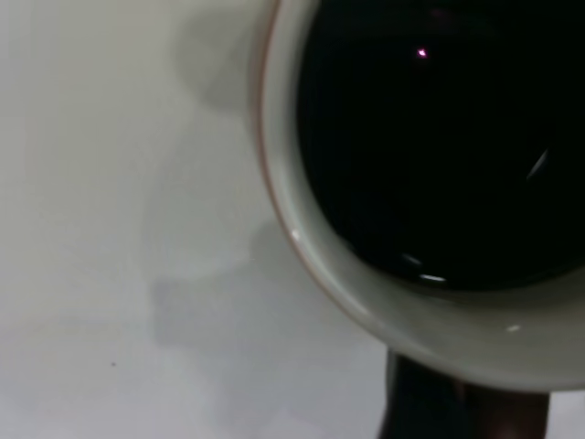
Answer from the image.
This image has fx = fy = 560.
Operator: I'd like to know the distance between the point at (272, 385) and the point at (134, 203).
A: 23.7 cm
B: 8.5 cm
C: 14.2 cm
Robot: B
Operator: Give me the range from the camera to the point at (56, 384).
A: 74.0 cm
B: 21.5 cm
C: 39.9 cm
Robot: B
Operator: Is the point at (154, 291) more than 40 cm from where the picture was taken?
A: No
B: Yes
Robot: A
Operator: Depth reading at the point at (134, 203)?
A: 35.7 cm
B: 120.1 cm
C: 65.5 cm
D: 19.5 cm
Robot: D
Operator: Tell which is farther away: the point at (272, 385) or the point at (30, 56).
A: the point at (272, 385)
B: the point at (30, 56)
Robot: A
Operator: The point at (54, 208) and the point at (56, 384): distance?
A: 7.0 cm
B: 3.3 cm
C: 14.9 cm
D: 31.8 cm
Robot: A
